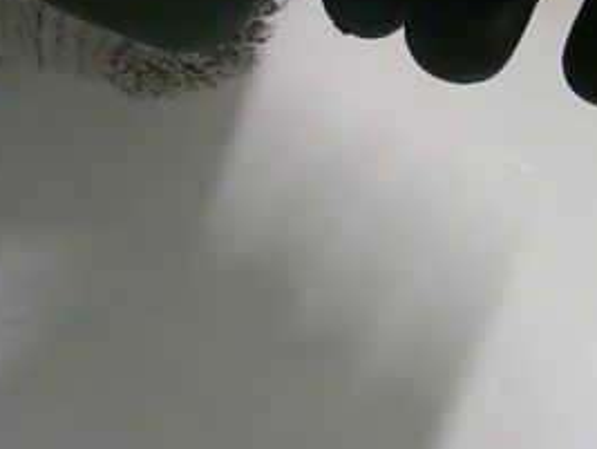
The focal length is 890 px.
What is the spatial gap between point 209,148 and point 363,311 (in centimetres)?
6.3

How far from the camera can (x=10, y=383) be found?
169mm

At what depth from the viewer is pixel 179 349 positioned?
0.19 metres

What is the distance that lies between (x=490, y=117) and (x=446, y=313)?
0.13 metres

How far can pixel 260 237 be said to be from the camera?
9.07 inches

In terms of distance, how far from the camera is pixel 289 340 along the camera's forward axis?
21.0 cm

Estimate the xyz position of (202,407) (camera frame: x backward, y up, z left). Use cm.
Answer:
(-18.6, -3.6, 1.9)

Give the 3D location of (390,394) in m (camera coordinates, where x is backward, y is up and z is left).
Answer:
(-0.213, -0.039, -0.022)

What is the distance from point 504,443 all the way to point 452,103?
15.6cm

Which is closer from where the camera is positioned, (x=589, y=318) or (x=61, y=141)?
(x=61, y=141)

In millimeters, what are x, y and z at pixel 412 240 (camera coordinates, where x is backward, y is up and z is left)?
(-261, -4, -34)

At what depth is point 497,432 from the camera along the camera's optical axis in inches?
8.69

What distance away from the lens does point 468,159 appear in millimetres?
310

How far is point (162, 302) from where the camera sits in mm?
200

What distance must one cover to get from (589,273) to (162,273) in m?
0.15

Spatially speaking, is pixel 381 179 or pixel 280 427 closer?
pixel 280 427

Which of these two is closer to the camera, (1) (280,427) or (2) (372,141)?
(1) (280,427)

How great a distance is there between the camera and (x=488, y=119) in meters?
0.34

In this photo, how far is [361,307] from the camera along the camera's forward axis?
0.23m

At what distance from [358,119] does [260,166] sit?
0.188 ft
